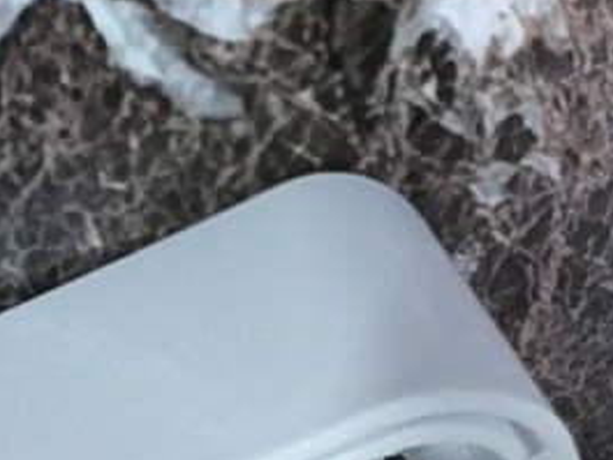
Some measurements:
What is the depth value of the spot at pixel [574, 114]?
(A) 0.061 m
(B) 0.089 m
(B)
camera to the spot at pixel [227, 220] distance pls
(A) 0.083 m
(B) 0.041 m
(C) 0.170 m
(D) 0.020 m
(A)
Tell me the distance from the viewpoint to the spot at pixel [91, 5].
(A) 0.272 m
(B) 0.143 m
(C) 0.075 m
(C)
